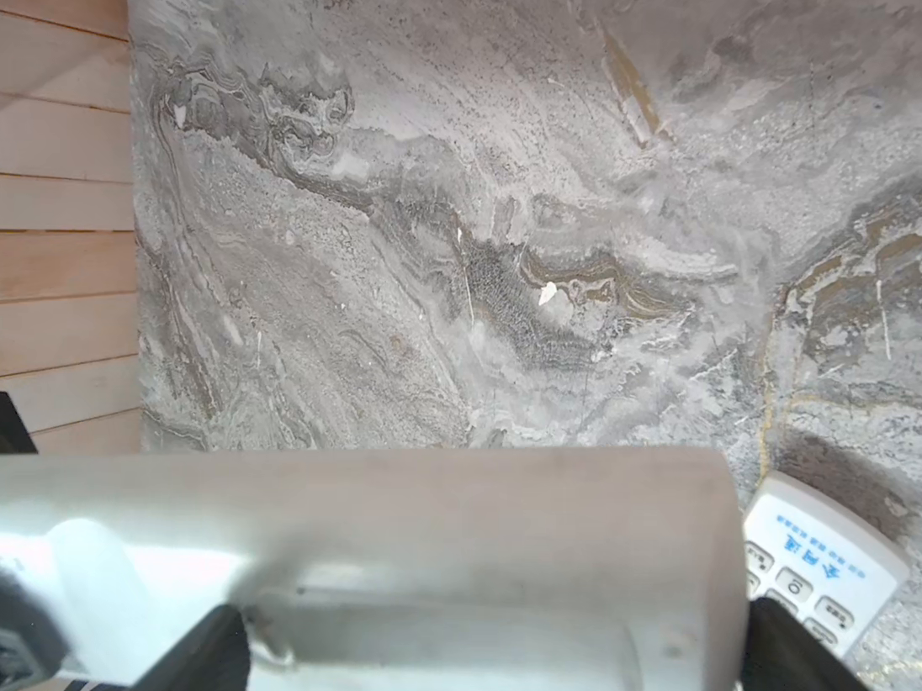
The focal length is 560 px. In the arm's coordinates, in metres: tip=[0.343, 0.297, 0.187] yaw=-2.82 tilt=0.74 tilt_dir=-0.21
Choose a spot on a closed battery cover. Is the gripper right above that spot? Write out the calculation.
Closed battery cover: at (443, 656)
Spot straight below the gripper: (481, 634)
Error right in the picture ≈ 0.003 m
Error up in the picture ≈ 0.004 m
Picture right, in the arm's axes = (cos(yaw), sin(yaw)) = (cos(-2.82), sin(-2.82)) = (-0.949, -0.316)
Picture up, in the arm's axes = (-sin(yaw), cos(yaw)) = (0.316, -0.949)
Move = error right × picture right + error up × picture up = 0.003 × (-0.949, -0.316) + 0.004 × (0.316, -0.949) = (-0.002, -0.005) m
New position = tip + move = (0.343, 0.297) + (-0.002, -0.005) = (0.341, 0.292) m
Distance to move = √((-0.002)² + (-0.005)²) = 0.005 m
Lined up (within 0.02 m)? 0.005 < 0.02, so yes
